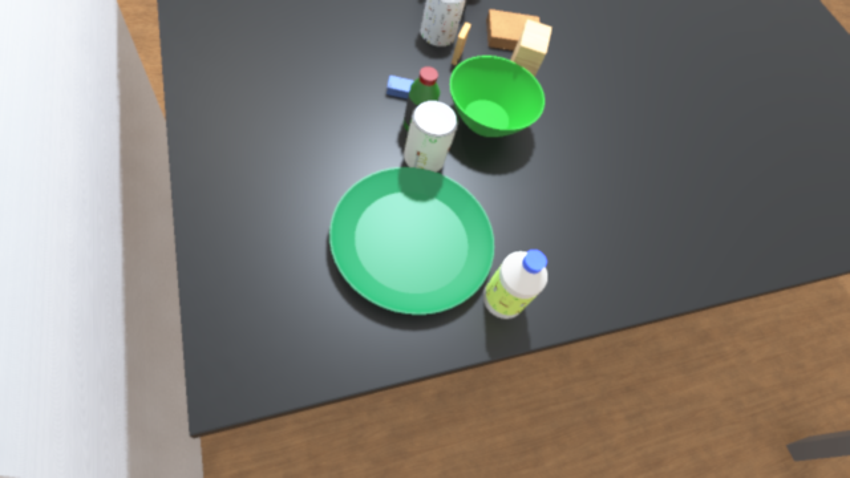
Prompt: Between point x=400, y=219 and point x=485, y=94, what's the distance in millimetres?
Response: 334mm.

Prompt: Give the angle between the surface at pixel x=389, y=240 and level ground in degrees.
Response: 0 deg.

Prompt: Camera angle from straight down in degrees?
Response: 30 deg.

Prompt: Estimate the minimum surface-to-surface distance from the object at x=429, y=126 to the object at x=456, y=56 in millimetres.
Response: 214mm.

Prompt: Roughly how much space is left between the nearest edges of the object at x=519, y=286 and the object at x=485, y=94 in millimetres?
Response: 247mm.

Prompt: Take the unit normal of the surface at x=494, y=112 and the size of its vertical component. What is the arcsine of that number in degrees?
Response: 89 deg.

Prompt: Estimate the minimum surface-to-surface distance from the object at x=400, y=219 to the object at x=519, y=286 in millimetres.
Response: 8mm.

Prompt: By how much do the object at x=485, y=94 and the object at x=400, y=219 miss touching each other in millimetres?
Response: 105mm.

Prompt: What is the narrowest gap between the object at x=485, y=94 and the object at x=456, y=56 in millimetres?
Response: 59mm.

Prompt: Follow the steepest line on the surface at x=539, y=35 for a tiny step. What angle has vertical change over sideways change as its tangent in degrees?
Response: 0 deg.

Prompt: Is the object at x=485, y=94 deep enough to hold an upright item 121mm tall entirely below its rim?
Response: No.

